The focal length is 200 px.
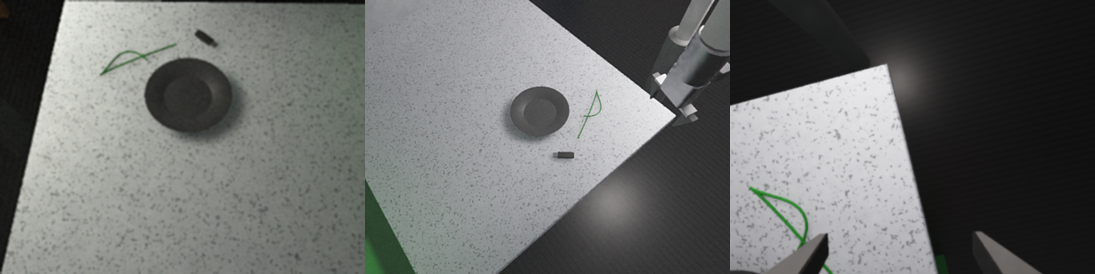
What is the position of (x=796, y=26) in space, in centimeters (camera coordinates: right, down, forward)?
(-55.7, -52.8, 92.6)

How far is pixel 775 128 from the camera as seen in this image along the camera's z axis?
0.23m

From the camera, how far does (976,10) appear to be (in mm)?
928

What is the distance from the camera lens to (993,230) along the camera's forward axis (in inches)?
40.72

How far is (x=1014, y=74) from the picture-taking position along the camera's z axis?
3.143 feet

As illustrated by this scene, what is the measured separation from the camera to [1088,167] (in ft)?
3.29

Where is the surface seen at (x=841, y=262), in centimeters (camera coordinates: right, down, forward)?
(-8.8, 15.6, 24.7)

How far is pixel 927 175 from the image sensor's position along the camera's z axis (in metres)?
1.00

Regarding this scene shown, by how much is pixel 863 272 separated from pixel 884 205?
0.298ft

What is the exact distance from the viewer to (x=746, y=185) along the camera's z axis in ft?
0.78

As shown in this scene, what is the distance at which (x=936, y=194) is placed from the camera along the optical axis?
3.328 feet

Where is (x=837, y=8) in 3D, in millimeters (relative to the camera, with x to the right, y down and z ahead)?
(-353, -599, 920)

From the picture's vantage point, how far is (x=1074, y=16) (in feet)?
3.07
